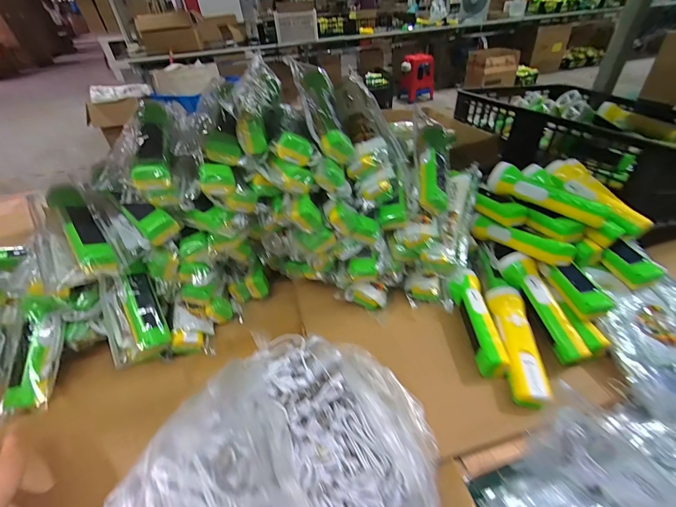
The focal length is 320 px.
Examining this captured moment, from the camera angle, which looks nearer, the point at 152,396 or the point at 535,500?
the point at 535,500

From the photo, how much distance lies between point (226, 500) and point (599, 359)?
51.4 cm

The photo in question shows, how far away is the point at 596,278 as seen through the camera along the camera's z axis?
501 mm

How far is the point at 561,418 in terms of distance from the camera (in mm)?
341

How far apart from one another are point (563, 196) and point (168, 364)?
64.4 centimetres

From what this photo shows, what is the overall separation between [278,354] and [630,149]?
0.69 metres

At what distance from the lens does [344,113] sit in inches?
19.57

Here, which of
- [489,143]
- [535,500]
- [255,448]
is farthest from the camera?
[489,143]

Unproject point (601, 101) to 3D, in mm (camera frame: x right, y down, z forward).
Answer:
(762, -439, 913)

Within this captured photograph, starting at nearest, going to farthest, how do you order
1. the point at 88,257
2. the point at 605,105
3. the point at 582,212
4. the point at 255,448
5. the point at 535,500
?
the point at 255,448, the point at 535,500, the point at 88,257, the point at 582,212, the point at 605,105

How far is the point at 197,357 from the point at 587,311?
1.874 ft

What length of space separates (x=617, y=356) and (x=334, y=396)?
388mm

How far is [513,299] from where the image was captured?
19.10 inches

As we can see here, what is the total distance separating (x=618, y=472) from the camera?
0.34 m

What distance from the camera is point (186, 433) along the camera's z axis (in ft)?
1.04

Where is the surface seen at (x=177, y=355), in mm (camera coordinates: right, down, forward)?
(-247, 157, 487)

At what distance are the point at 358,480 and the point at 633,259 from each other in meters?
0.51

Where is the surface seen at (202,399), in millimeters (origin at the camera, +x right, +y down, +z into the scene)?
(-149, 161, 347)

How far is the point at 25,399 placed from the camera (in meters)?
0.43

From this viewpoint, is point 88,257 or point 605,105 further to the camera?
point 605,105

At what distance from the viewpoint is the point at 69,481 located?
1.241ft

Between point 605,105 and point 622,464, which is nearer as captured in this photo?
point 622,464

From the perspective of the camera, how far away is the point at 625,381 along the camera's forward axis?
1.368ft
